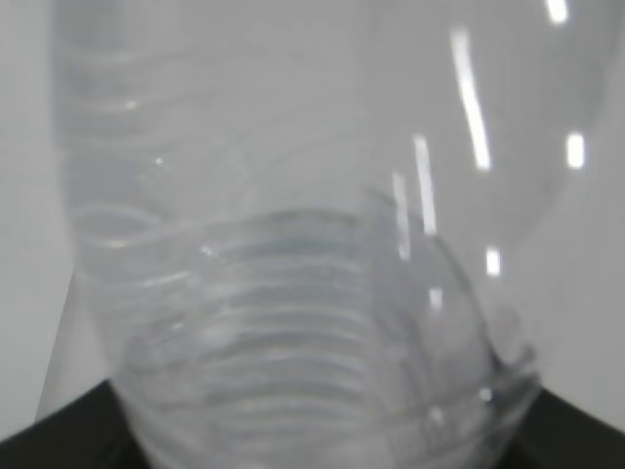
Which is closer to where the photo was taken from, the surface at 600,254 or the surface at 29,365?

surface at 600,254

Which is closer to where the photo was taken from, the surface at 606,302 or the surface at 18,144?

surface at 606,302

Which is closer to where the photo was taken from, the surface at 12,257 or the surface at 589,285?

surface at 589,285

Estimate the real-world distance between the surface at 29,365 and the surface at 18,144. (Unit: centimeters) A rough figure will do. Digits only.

19

